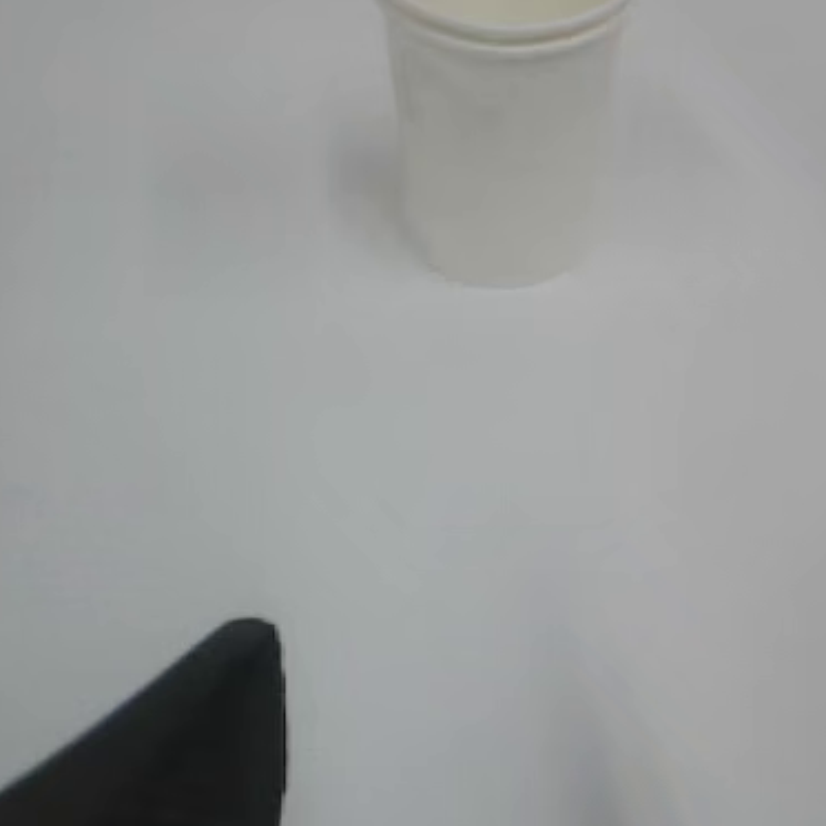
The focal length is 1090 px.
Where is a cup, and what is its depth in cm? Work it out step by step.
Position in the image: (506, 96)
Endpoints: (395, 100), (610, 100)
Apparent span = 610 - 395 = 215 px
Physical span: about 5.5 cm
Distance = focal length * physical span / apparent span = 1090 * 5.5 / 215 = 27.9 cm
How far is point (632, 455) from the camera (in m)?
0.272
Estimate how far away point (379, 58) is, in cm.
40.5
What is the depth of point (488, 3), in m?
0.309
